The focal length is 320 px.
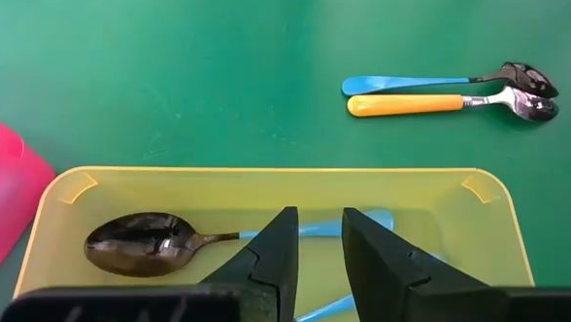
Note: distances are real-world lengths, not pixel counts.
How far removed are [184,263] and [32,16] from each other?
0.882 feet

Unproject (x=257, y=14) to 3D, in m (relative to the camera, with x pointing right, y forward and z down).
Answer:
(-0.026, 0.301, -0.140)

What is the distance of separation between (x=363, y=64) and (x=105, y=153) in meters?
0.23

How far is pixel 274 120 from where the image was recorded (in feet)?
0.84

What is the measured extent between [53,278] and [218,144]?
0.429 ft

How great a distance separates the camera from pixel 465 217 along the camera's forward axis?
200 millimetres

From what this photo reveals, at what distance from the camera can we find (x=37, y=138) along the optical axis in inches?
9.48

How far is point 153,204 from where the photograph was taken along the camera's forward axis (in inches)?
8.40

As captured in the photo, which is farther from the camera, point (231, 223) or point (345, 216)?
point (231, 223)

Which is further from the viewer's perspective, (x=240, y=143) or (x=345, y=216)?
(x=240, y=143)

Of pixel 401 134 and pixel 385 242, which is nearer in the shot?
pixel 385 242

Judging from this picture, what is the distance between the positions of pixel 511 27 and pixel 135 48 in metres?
0.36

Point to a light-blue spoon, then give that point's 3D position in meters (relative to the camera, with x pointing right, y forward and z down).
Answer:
[158,242], at (-0.077, 0.192, 0.050)

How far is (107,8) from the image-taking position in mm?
296

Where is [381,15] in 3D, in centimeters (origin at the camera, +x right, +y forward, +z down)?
(9.4, 30.8, -14.3)

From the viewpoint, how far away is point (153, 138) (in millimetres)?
246

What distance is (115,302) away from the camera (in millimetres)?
35

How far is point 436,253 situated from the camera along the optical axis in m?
0.22
